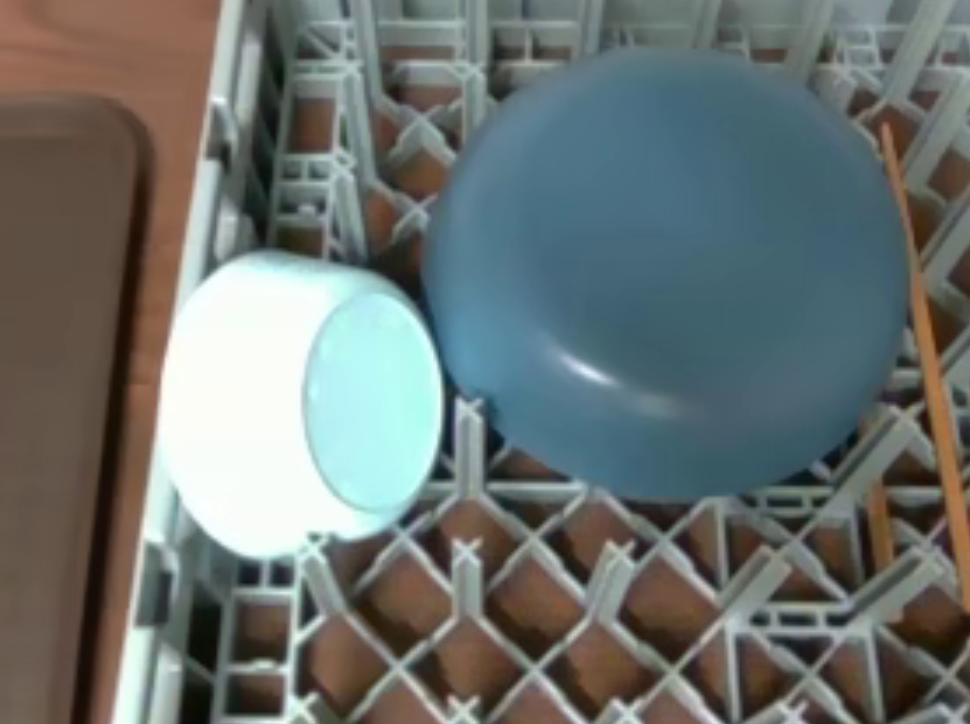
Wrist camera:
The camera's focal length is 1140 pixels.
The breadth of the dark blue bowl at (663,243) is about 0.185 m.
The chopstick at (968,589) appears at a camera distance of 0.450 m.
